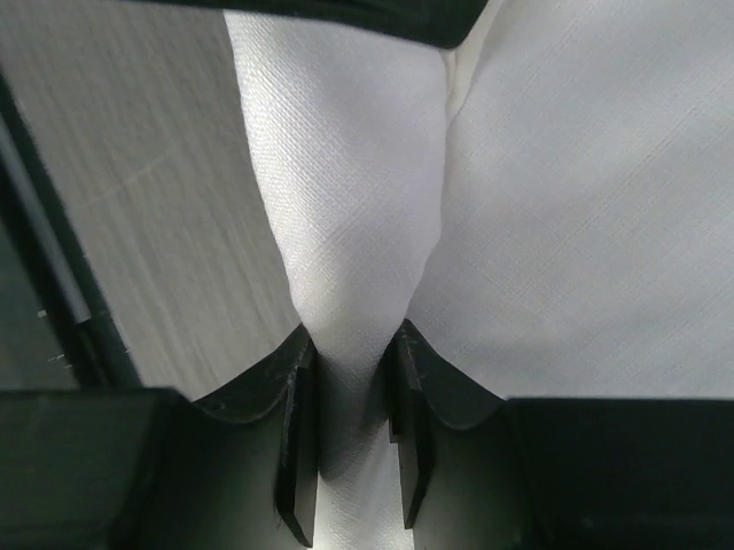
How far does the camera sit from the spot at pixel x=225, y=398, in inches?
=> About 3.1 in
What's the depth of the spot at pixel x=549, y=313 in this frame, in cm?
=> About 13.5 cm
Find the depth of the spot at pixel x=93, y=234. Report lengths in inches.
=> About 7.6 in
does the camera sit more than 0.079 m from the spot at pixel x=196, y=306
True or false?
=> True
